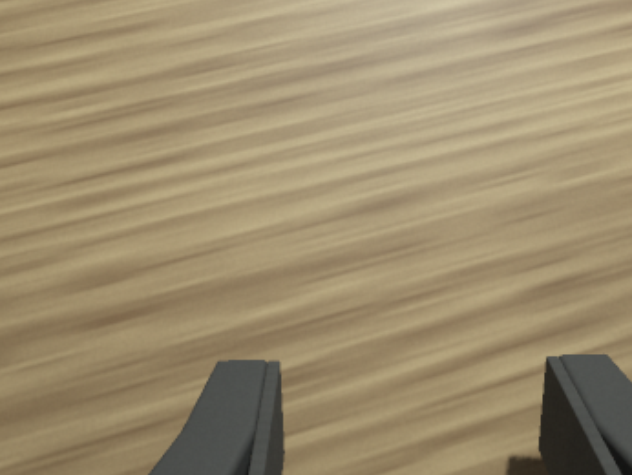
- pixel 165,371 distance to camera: 11.7cm
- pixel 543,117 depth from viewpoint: 12.9cm
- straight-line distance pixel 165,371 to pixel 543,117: 8.0cm
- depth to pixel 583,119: 13.0cm
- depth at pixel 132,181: 12.4cm
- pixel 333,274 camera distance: 12.1cm
